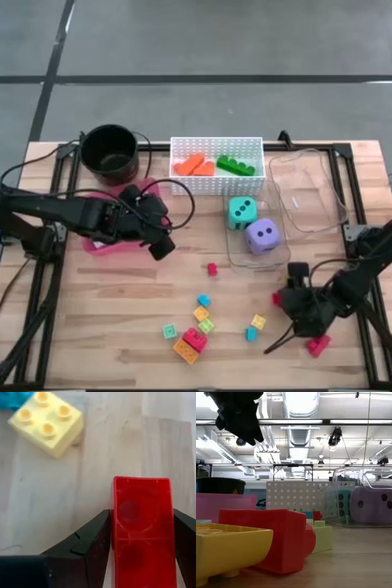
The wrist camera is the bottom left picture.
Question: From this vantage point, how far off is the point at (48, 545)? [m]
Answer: 0.121

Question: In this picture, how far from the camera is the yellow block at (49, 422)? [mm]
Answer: 113

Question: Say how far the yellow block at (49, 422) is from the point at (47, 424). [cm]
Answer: 0.2

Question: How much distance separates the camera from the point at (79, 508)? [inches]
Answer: 5.0

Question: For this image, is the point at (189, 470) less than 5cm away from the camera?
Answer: no

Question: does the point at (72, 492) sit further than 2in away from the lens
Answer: yes

